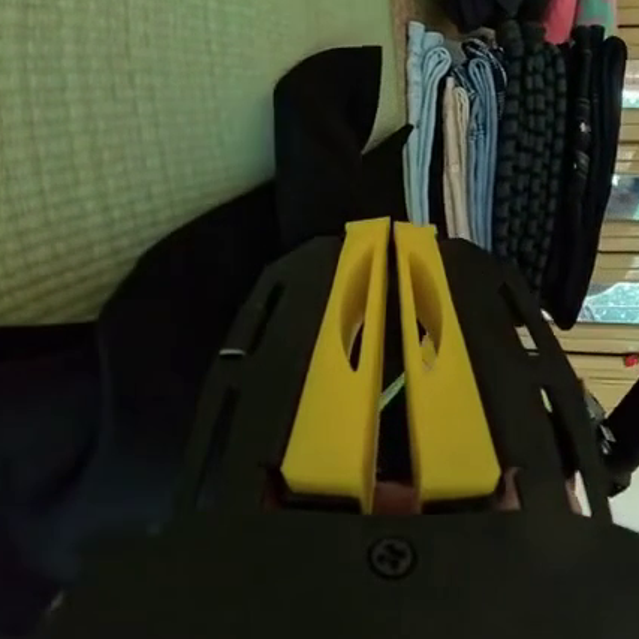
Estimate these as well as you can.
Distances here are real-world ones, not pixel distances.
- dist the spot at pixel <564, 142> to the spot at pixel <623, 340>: 124.7 cm.
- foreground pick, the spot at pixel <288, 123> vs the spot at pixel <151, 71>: The spot at pixel <151, 71>.
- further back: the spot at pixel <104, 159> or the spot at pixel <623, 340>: The spot at pixel <623, 340>.
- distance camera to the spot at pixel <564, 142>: 50.3 cm.
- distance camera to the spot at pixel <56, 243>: 21.3 cm.
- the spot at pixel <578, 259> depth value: 56.4 cm.
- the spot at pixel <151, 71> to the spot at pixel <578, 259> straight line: 61.3 cm.
